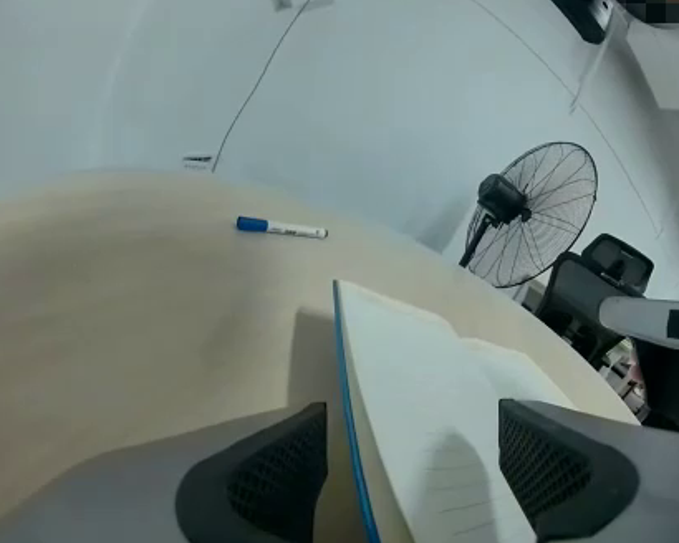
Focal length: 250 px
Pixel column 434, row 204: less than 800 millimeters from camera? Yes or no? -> no
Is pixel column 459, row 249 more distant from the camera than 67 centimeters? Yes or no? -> yes
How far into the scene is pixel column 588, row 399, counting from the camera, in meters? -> about 0.227 meters
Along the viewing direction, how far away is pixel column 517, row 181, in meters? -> about 0.926 meters
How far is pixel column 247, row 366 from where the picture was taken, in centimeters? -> about 16.4 centimeters
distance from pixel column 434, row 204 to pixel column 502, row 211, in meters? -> about 0.599 meters
